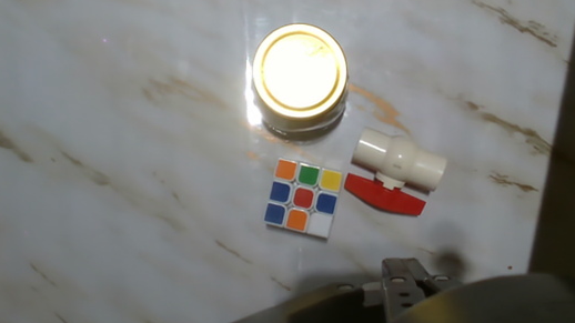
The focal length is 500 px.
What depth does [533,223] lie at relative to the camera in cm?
44.9

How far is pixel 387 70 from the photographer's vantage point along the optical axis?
45.5cm

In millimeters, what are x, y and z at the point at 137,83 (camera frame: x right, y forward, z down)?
(-135, 461, -70)

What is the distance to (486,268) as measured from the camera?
17.72 inches

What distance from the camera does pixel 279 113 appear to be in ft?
1.22

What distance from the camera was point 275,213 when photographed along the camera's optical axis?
1.317 feet

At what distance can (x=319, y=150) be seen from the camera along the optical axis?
0.46 m

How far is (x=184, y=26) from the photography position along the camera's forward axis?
46.0 centimetres

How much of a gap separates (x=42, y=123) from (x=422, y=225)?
35.3 centimetres

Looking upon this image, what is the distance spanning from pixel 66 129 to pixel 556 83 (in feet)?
1.47

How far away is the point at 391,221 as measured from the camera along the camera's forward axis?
1.486ft

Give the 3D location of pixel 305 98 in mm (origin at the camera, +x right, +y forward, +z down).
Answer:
(14, 371, -47)

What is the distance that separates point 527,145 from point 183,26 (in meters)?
0.33

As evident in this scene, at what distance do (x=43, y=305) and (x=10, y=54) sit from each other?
8.86 inches

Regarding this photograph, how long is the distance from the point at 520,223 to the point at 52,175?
42.3cm

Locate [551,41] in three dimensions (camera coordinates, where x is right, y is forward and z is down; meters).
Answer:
(0.243, 0.452, -0.111)

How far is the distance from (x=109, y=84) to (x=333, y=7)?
21.5 cm

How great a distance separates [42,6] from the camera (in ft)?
1.52
